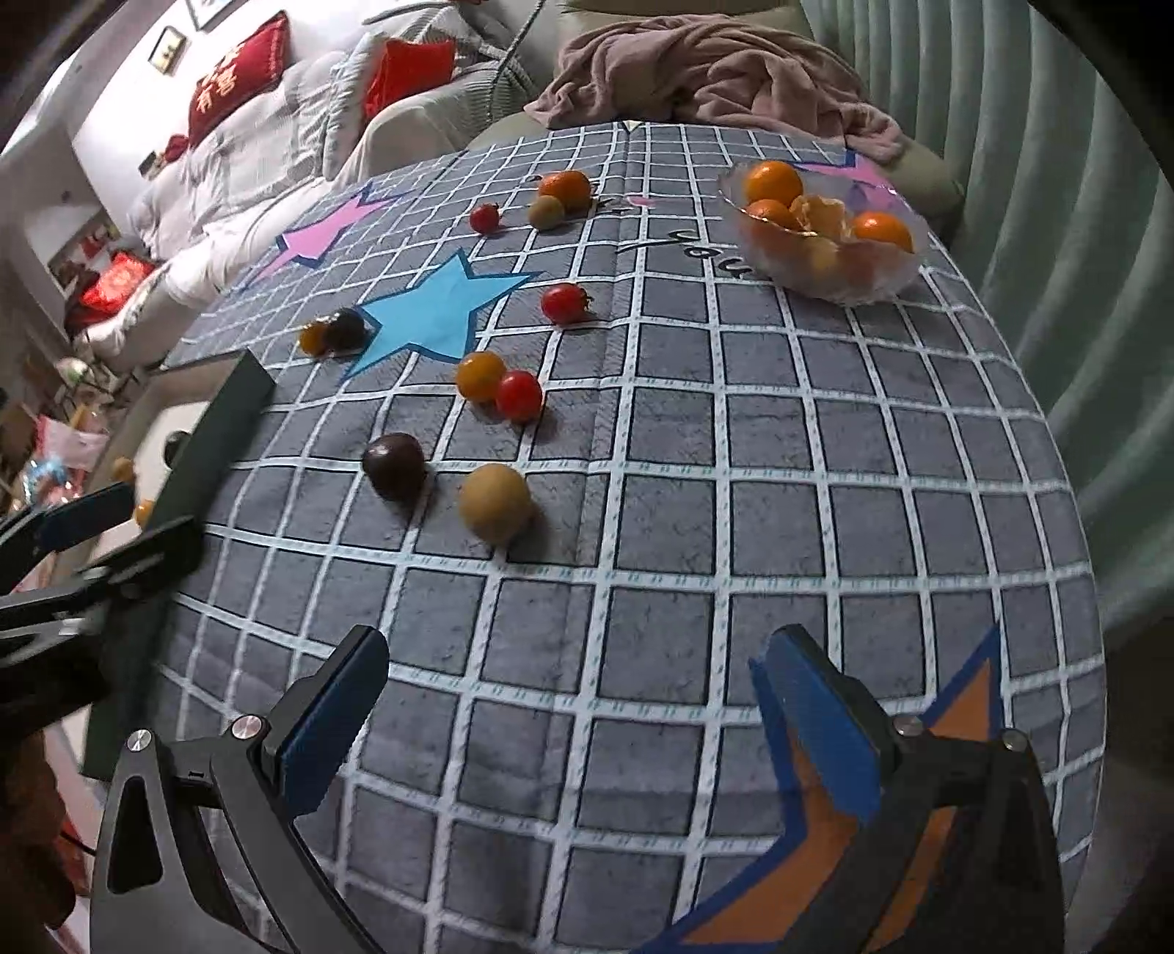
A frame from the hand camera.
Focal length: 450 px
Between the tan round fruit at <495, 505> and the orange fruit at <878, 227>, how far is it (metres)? 0.232m
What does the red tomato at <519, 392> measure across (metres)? 0.019m
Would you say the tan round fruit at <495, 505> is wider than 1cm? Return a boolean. true
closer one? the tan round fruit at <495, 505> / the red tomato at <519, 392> the tan round fruit
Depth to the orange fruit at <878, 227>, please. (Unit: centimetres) 16.2cm
